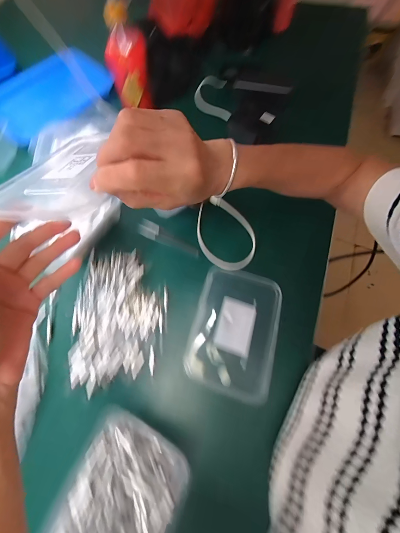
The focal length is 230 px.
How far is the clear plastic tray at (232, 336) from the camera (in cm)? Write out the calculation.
Edge pixels: (251, 273), (221, 393)
Physical span ≈ 19.0 cm
Span in the image = √((251 - 221)² + (393 - 273)²) = 124 px
Depth = focal length × physical span / span in the image = 230 × 19.0 / 124 = 35.2 cm
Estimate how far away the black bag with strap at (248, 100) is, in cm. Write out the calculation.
Edge pixels: (198, 85), (275, 119)
Physical span ≈ 18.7 cm
Span in the image = √((275 - 198)² + (119 - 85)²) = 84 px
Depth = focal length × physical span / span in the image = 230 × 18.7 / 84 = 51.2 cm
